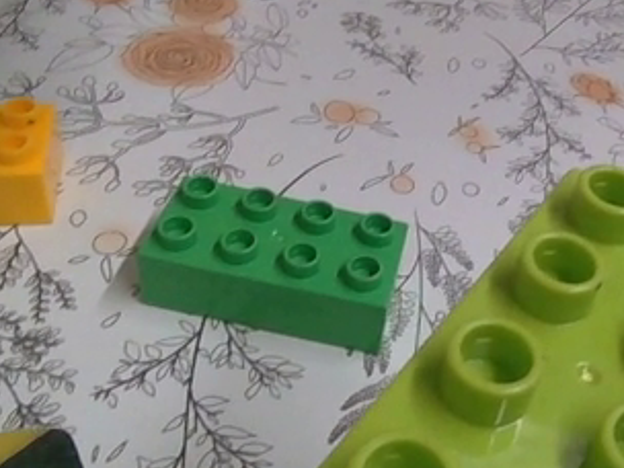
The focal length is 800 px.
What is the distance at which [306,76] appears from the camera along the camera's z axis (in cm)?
30.1

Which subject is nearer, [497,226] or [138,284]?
[138,284]

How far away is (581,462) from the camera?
7.2 cm

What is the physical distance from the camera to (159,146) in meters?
0.267

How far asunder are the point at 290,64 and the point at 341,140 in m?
0.049

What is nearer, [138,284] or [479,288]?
[479,288]

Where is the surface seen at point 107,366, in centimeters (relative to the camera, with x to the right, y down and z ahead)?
(-4.8, 3.1, 20.7)

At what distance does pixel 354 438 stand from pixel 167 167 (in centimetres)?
19.7

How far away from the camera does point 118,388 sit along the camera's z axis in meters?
0.202

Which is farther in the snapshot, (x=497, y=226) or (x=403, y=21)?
(x=403, y=21)

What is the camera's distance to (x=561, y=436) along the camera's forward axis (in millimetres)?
74

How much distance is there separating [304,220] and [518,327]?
0.139m

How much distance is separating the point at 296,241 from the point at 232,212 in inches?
0.76

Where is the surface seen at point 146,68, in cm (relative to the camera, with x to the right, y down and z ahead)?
(-5.9, -6.0, 29.9)

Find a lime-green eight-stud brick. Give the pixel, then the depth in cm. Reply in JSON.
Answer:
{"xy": [551, 438], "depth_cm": 7.4}

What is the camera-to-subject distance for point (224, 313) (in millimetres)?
215

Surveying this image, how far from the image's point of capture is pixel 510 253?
0.090 meters

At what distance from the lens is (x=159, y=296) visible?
8.54 inches
